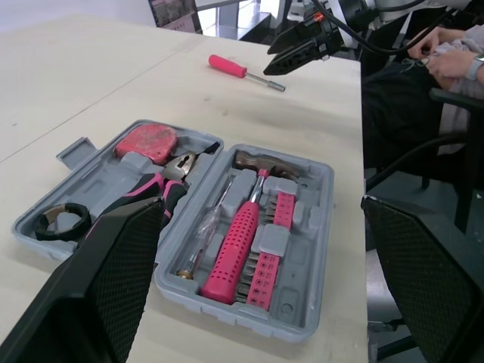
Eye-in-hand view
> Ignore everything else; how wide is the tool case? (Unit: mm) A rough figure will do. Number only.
135
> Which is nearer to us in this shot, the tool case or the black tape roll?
black tape roll
